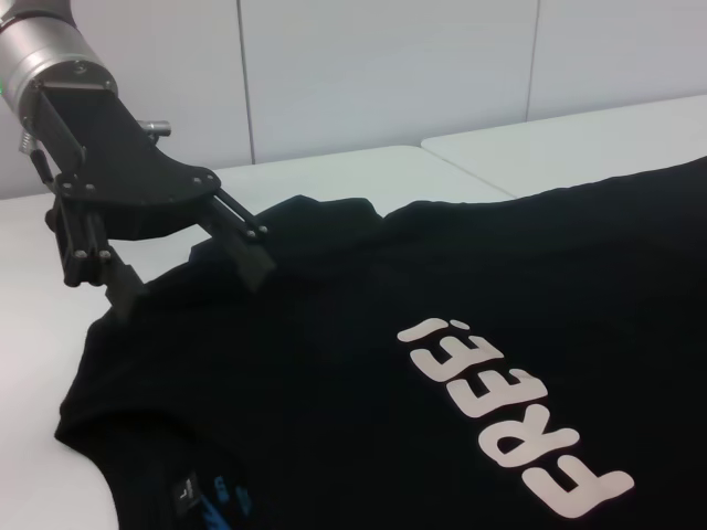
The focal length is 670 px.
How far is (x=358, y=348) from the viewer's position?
434mm

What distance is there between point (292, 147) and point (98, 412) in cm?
48.8

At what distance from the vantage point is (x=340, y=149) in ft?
2.724

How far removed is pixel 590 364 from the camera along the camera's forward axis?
414 millimetres

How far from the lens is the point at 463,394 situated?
1.278 feet

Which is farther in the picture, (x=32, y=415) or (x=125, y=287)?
(x=32, y=415)

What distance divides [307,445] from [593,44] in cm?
77.6

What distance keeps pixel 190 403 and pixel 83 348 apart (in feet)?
0.347

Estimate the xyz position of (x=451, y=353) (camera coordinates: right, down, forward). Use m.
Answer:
(0.058, 0.055, 0.427)

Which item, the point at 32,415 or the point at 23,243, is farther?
the point at 23,243

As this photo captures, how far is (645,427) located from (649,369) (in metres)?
0.058

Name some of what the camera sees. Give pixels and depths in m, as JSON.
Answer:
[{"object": "blue neck label", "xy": [227, 498], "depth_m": 0.323}]

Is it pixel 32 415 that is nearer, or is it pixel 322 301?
pixel 32 415

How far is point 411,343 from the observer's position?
437 mm

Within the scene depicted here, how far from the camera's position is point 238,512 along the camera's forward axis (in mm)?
315

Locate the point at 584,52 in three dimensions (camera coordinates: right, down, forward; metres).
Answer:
(0.307, -0.294, 0.922)

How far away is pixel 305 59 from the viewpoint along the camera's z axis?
2.496ft

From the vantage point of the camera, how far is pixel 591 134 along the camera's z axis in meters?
0.869
